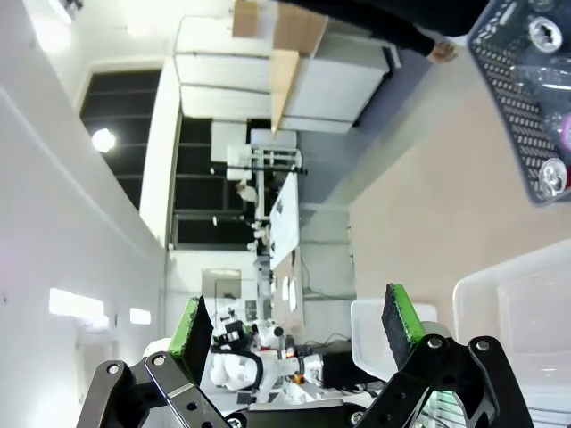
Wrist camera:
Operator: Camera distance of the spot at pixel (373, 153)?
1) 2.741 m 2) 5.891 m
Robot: 1
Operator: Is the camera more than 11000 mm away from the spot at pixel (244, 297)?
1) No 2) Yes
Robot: 1
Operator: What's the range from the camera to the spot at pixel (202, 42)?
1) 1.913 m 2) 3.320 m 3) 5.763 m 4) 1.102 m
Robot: 2
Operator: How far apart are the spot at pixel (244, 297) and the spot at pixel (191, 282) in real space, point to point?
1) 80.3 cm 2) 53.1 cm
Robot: 1
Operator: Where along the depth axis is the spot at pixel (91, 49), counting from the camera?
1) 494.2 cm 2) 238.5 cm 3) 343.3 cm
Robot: 3
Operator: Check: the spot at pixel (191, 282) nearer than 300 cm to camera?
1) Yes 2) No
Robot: 2
